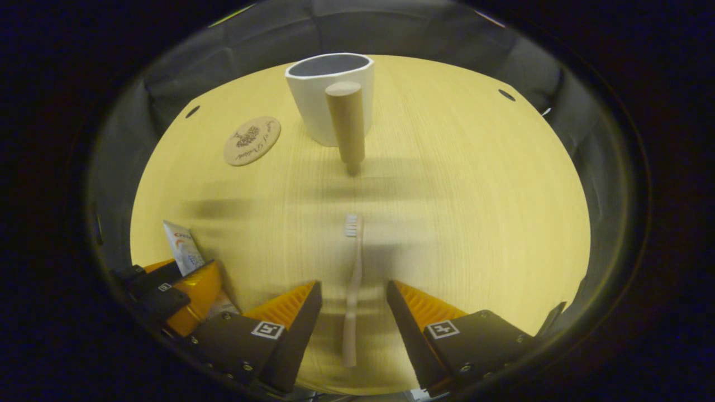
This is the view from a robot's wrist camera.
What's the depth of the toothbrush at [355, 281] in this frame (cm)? around 15.3 cm
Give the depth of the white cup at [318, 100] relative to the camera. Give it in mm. around 127 mm
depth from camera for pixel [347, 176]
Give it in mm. around 184 mm
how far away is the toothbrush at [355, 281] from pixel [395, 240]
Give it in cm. around 5.4 cm
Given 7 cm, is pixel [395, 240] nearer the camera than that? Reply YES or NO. NO
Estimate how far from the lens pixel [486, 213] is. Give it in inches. around 6.3 in
